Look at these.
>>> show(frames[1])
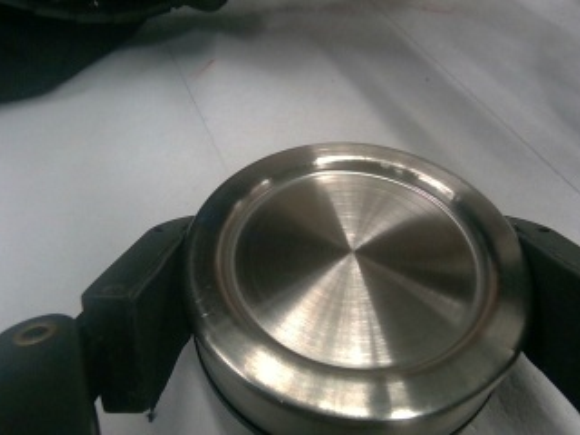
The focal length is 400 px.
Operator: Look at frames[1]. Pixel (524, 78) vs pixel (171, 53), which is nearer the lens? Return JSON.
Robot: {"estimate": "pixel (524, 78)"}
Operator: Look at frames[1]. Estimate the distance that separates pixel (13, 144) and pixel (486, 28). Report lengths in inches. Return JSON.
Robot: {"estimate_in": 7.7}
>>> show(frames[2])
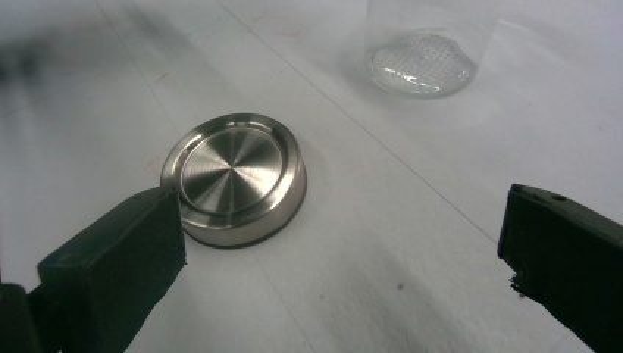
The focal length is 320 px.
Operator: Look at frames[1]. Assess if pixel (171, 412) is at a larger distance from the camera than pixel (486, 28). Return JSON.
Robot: {"estimate": false}
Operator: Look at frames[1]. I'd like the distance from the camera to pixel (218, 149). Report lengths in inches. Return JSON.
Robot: {"estimate_in": 5.5}
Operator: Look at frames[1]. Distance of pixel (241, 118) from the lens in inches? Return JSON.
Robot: {"estimate_in": 5.8}
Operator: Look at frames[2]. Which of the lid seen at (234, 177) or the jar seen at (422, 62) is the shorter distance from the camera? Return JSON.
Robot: {"estimate": "lid"}
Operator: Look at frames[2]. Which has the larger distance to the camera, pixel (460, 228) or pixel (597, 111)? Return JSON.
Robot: {"estimate": "pixel (597, 111)"}
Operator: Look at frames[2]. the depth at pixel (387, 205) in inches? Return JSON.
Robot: {"estimate_in": 6.3}
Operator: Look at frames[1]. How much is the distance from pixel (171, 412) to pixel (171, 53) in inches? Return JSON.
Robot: {"estimate_in": 5.7}
